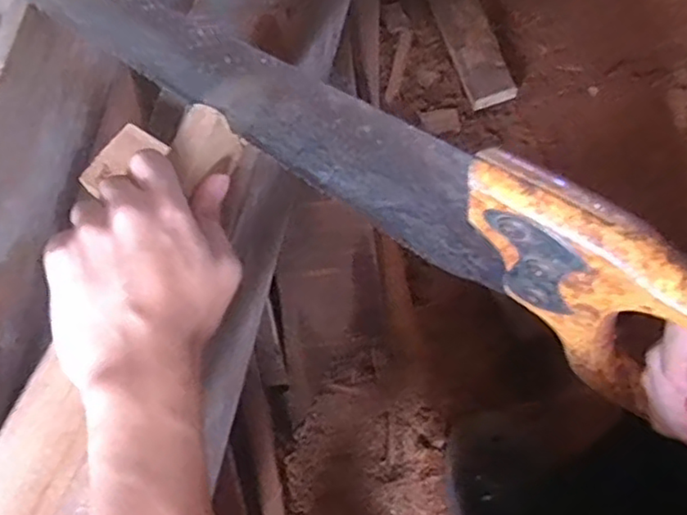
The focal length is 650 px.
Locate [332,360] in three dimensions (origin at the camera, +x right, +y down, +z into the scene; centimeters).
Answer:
(-1.4, 12.1, 73.8)

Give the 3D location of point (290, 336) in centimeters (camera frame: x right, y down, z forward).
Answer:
(-6.4, 9.4, 74.9)

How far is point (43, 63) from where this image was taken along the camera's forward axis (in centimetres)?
46.9

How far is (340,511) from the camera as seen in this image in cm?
67.7

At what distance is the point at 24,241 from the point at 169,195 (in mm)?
216

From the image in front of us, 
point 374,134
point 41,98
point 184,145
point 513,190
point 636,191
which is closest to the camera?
point 513,190

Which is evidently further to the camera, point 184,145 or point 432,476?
point 432,476

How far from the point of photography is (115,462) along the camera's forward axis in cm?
26.2

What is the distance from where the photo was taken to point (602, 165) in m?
0.85

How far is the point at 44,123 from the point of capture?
1.588 feet

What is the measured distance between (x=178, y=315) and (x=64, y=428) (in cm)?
8.1

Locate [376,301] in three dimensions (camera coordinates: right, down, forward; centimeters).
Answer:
(3.6, 5.4, 75.6)

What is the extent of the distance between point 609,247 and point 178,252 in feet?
0.62

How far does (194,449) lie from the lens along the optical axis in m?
0.27

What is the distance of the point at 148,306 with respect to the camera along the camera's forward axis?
0.973 ft

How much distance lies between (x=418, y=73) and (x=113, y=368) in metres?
0.71

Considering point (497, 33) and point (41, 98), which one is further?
point (497, 33)

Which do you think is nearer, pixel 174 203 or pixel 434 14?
pixel 174 203

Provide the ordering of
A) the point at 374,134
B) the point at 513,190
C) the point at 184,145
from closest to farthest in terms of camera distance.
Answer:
1. the point at 513,190
2. the point at 374,134
3. the point at 184,145

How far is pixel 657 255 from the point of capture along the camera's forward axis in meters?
0.25

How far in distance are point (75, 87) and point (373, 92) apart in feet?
1.46

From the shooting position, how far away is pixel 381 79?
0.90m

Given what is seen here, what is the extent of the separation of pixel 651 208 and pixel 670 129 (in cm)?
10.5
